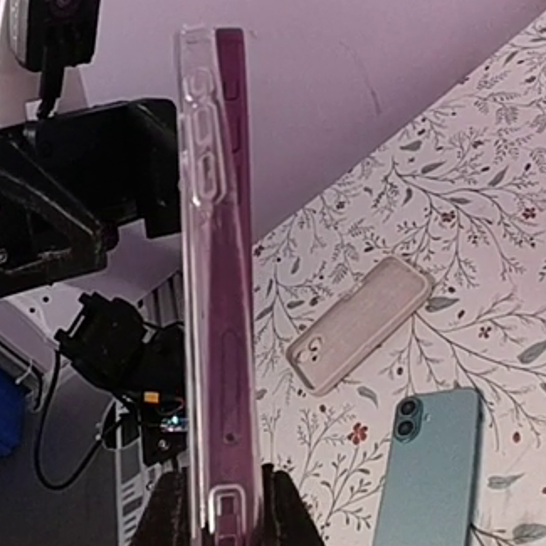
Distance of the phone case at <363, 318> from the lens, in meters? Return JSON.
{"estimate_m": 0.525}
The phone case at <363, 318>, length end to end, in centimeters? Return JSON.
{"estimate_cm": 15.1}
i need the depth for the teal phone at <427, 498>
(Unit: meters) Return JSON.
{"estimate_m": 0.350}
